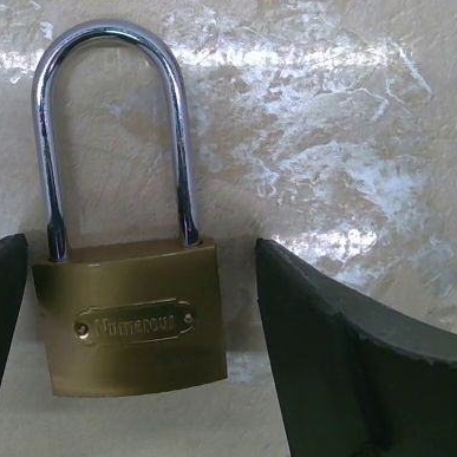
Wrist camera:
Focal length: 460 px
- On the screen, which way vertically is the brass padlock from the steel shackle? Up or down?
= down
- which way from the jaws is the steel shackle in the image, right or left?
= left
